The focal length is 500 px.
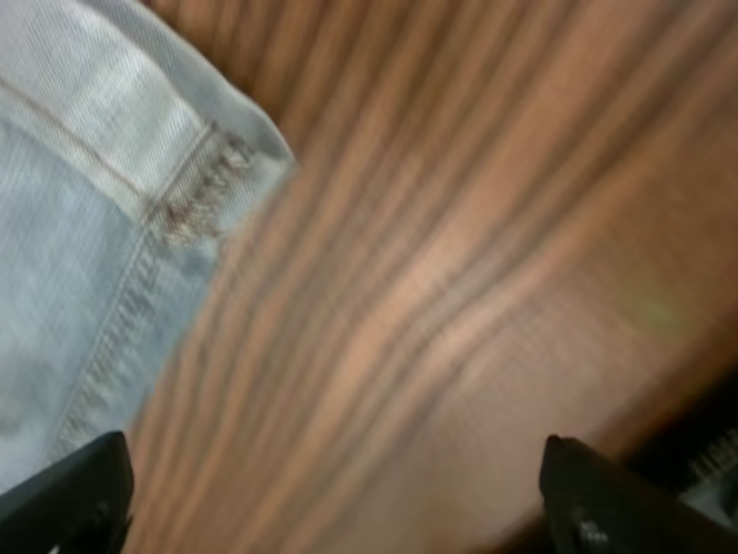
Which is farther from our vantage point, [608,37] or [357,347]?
[357,347]

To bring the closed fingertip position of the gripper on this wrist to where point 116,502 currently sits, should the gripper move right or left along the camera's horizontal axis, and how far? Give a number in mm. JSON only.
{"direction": "left", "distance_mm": 40}

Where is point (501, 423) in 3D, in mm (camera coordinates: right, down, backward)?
(49, 54, -187)

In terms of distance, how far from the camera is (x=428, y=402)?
6.98 inches

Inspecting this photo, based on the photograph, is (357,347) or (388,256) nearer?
(388,256)

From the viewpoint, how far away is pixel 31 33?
0.098 metres

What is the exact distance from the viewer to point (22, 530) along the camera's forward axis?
0.198 ft

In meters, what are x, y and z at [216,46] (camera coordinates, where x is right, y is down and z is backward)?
(-0.033, -0.049, -0.104)

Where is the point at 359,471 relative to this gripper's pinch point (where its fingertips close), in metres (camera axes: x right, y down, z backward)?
(0.000, 0.044, -0.106)

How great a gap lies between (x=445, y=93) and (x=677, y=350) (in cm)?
12.1

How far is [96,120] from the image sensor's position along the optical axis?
0.108 meters

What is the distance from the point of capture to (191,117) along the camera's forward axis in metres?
0.105

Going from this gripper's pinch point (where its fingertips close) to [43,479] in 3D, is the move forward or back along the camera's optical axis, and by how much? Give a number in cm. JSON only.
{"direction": "back", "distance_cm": 2.6}

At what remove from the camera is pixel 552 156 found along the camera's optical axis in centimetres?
12.4

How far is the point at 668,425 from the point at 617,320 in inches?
2.56

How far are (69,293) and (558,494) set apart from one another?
0.434ft

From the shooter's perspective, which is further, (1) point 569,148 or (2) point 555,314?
(2) point 555,314

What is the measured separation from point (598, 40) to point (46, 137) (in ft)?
0.411

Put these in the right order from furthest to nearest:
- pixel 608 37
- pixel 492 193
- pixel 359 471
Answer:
pixel 359 471
pixel 492 193
pixel 608 37

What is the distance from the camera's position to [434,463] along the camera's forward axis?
0.200 m

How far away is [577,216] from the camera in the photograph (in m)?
0.135

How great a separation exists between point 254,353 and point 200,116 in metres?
0.079

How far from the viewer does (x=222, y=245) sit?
13.3 centimetres

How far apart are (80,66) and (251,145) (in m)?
0.039

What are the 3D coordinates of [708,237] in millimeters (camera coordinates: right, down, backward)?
(94, -11, -142)

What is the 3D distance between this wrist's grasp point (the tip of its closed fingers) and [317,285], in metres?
0.059

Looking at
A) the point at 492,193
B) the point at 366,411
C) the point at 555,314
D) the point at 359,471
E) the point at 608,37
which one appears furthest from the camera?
the point at 359,471
